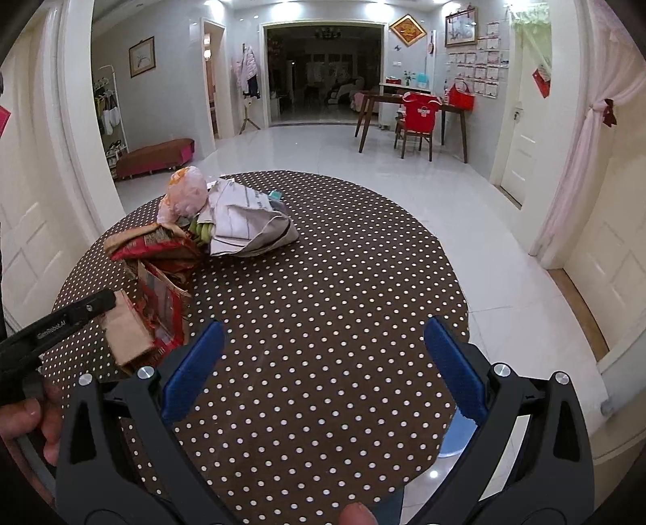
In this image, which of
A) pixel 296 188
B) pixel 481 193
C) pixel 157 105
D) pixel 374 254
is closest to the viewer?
pixel 374 254

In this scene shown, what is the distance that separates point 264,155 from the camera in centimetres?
283.5

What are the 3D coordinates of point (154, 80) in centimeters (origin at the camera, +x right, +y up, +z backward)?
(-224.4, 224.3, -213.7)

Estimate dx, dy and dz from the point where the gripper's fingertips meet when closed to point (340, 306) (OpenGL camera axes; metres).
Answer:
(0.014, -0.016, -0.095)

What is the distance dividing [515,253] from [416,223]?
1.582 meters

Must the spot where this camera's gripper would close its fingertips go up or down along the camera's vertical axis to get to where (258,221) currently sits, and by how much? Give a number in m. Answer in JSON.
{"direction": "up", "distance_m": 0.067}

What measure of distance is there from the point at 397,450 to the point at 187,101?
3.595 metres

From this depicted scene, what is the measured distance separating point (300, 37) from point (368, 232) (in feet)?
18.087

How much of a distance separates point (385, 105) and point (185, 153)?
323.2 cm

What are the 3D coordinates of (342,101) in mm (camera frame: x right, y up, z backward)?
(419, 3269, -4835)

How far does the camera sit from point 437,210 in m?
1.769

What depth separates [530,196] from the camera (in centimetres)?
128.7

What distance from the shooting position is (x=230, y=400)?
152 mm

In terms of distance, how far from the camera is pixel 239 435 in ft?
0.429

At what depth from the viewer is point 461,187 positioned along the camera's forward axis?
2.128 meters

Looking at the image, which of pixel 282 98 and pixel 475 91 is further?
pixel 282 98

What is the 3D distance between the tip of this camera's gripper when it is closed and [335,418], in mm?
82

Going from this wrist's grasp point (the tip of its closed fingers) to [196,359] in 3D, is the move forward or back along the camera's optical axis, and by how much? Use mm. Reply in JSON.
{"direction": "back", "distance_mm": 48}

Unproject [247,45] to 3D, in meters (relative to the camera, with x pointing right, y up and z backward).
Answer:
(-1.329, 3.563, -3.101)

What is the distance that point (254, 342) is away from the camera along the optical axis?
0.194 metres

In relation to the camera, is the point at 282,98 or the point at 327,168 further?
the point at 282,98

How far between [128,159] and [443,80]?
482.7cm

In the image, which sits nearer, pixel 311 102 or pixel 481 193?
pixel 481 193

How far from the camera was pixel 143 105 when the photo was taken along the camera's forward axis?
232.0cm

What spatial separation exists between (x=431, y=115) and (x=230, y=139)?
3.102 metres

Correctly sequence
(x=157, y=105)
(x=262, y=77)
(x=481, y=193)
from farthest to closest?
(x=262, y=77) > (x=157, y=105) > (x=481, y=193)

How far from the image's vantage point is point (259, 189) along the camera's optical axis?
1.368 feet
